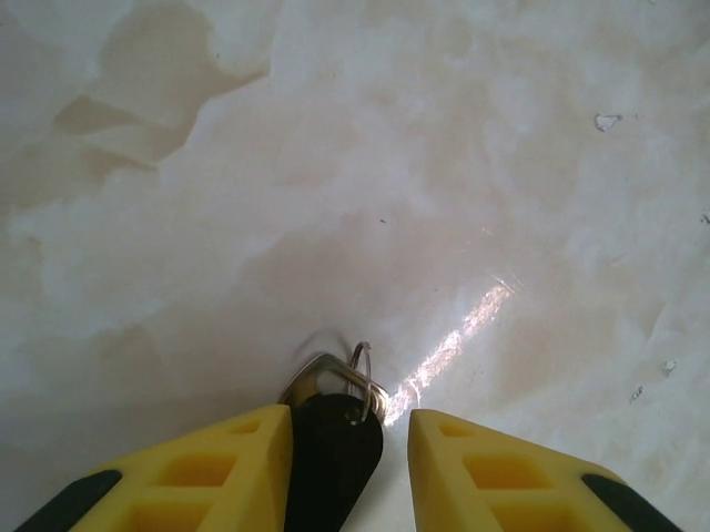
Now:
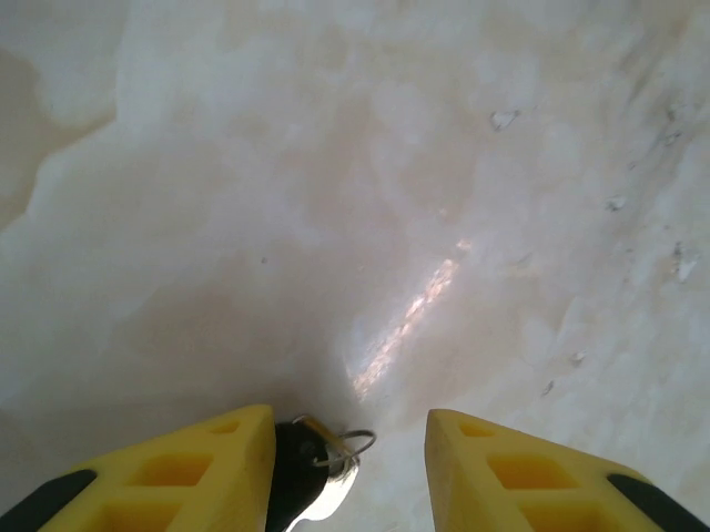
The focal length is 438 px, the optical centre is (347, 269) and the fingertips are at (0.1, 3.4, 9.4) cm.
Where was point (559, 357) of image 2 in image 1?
[649, 363]
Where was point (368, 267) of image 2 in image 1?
[473, 244]
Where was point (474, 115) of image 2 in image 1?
[579, 114]
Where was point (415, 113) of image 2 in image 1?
[526, 105]
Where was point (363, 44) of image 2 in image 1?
[484, 37]
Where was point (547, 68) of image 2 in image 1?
[650, 78]
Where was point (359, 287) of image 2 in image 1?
[463, 262]
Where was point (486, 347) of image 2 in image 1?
[578, 341]
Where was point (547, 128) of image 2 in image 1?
[647, 134]
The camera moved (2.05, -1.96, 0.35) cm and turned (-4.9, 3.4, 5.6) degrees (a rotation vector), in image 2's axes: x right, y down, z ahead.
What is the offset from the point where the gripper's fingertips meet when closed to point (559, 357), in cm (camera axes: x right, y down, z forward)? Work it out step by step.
In image 1: (649, 363)
Lens distortion: small
Corrected for the turn = (649, 363) rotated by (4.9, -3.4, -5.6) degrees = (614, 295)
Shift in y = 295 − 357 = -62 px
Pixels from centre = 295 − 269 = 26 px
Depth = (focal length × move down − pixels from centre × move ahead) / shift = (438 × (-1.96) − 26 × 0.35) / (-62) = (-858.48 − 9.1) / (-62) = -867.58 / (-62) = 14.0 cm
Right of the camera = (x − centre x) × depth / focal length = (559 − 347) × 14.0 / 438 = 6.8 cm
Down from the camera = (y − centre y) × depth / focal length = (357 − 269) × 14.0 / 438 = 2.8 cm
Offset = (right, down, depth) − fingertips = (6.8, 2.8, 14.0) − (0.1, 3.4, 9.4) = (6.7, -0.6, 4.6) cm
Between the fingers? no
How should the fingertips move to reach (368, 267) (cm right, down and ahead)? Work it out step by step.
In image 1: (473, 244)
Lens distortion: small
Corrected for the turn = (473, 244) rotated by (4.9, -3.4, -5.6) degrees = (442, 196)
Shift in x = 442 − 368 = 74 px
Pixels from centre = 442 − 347 = 95 px
Depth = (focal length × move right − pixels from centre × move ahead) / shift = (438 × 2.05 − 95 × 0.35) / 74 = (897.9 − 33.25) / 74 = 864.65 / 74 = 11.7 cm
Right of the camera = (x − centre x) × depth / focal length = (368 − 347) × 11.7 / 438 = 0.6 cm
Down from the camera = (y − centre y) × depth / focal length = (267 − 269) × 11.7 / 438 = -0.1 cm
Offset = (right, down, depth) − fingertips = (0.6, -0.1, 11.7) − (0.1, 3.4, 9.4) = (0.5, -3.5, 2.3) cm
Between the fingers? no
